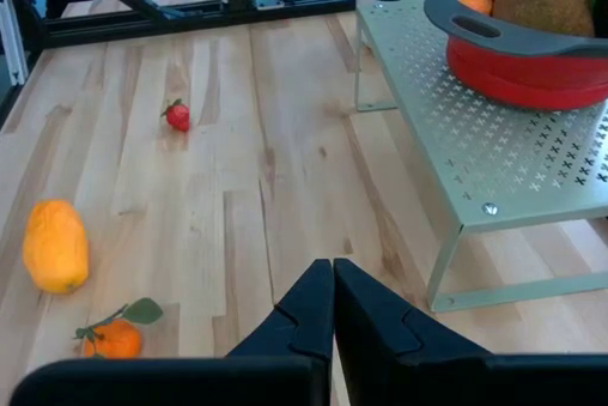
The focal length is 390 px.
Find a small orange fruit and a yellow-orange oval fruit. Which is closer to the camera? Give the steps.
Small orange fruit: pixel (119, 337), depth ≈ 32.5 cm
Yellow-orange oval fruit: pixel (55, 246), depth ≈ 36.8 cm
Depths: 32.5 < 36.8
Closer: small orange fruit
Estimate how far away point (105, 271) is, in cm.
39.8
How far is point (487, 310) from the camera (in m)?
0.35
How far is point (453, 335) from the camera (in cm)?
6.5
